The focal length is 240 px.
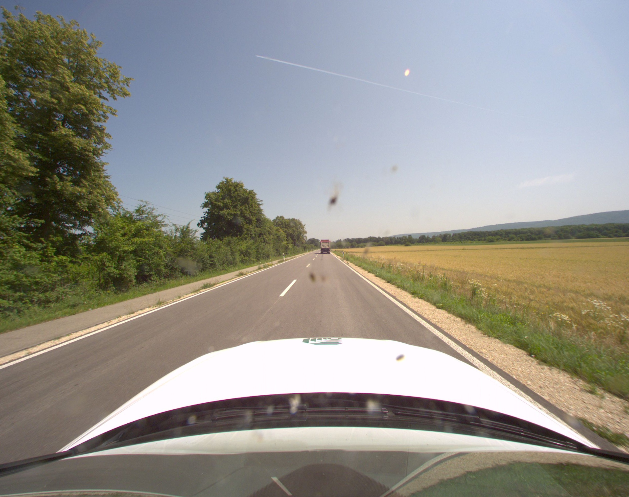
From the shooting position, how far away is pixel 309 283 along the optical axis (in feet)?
34.2

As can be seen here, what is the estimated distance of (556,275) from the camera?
10.5 metres

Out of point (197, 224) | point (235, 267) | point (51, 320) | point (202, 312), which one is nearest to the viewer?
point (202, 312)

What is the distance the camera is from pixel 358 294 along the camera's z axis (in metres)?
7.83

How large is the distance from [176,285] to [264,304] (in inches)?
373

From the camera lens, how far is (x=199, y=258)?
18.4 metres

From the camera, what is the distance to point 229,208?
33.4 metres

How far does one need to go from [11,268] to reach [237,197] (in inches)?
1060

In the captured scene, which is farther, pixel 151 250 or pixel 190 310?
pixel 151 250

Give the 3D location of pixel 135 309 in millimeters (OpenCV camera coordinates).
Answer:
(-5746, 1943, 7830)

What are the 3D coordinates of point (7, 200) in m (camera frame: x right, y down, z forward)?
(-12.37, -1.92, 9.88)

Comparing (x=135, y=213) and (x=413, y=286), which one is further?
(x=135, y=213)

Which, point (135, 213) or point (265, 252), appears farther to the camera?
point (265, 252)

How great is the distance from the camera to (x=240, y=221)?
1306 inches

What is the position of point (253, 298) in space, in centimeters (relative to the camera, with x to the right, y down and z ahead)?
(-193, 158, 765)

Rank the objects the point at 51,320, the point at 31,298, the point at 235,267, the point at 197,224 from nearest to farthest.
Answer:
the point at 51,320 < the point at 31,298 < the point at 235,267 < the point at 197,224

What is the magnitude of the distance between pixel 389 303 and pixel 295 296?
2.93 meters

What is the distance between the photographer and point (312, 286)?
9745mm

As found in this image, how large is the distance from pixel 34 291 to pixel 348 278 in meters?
12.1

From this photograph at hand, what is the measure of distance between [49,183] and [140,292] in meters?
5.88

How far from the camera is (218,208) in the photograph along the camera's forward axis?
33339 mm

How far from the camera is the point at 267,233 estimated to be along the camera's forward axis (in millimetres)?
45361

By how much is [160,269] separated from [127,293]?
3.64 metres
